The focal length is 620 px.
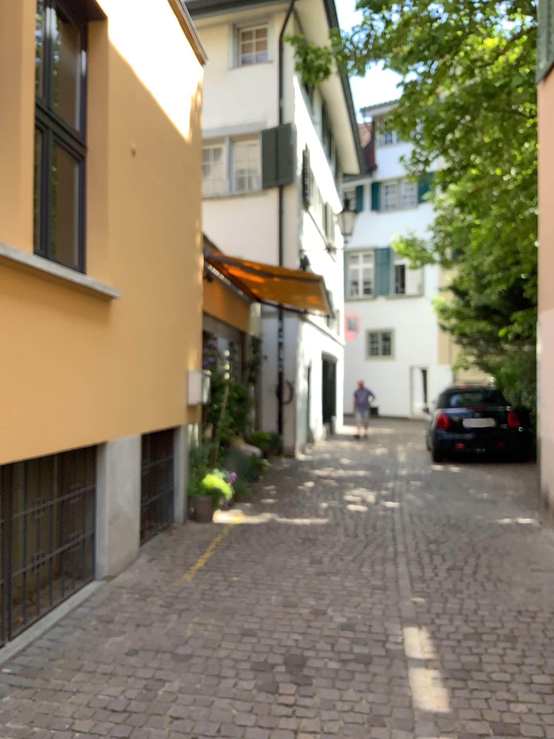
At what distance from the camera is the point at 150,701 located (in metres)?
2.77

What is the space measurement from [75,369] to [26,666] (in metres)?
1.70

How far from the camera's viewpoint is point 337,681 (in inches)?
118

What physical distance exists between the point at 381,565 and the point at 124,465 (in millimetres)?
2136

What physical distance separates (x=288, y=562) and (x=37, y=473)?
2161mm

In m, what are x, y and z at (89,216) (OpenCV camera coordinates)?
(-1.36, -1.09, 4.47)

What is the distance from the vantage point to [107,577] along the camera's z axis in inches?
175

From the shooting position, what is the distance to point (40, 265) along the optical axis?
11.3ft

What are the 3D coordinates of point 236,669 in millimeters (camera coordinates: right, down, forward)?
(-206, 1497, 3078)

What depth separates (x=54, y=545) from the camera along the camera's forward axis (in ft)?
12.9

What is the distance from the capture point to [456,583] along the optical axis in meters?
4.43

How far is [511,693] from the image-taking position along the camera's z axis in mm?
2914

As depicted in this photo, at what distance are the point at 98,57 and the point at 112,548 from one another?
358 centimetres

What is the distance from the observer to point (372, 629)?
3.61m

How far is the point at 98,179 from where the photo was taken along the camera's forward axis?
453 cm

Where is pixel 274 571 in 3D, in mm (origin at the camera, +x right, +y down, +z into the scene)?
(-30, 1532, 4664)
